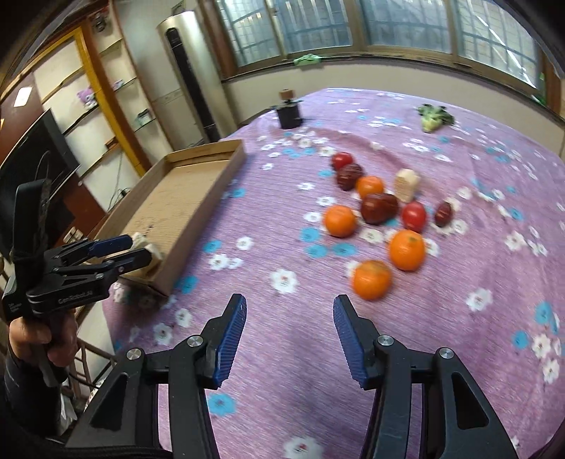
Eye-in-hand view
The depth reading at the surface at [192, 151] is 395 mm.
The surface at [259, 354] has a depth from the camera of 158 mm.
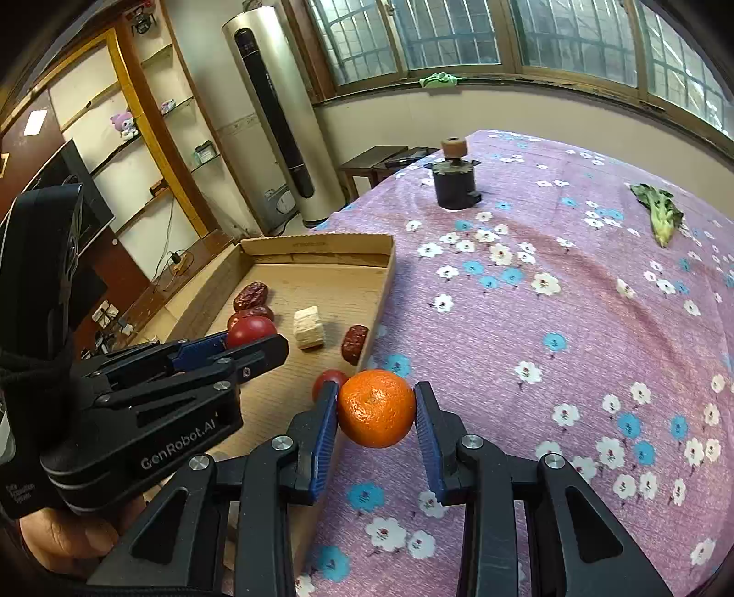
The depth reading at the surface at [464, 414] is 180 mm.
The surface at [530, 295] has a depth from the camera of 229 mm.
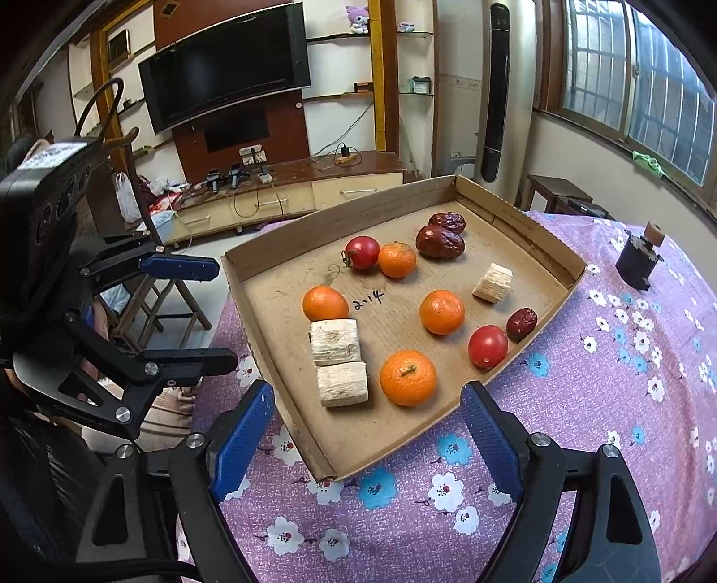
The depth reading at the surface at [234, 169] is 1569 mm.
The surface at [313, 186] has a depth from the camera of 1578 mm.
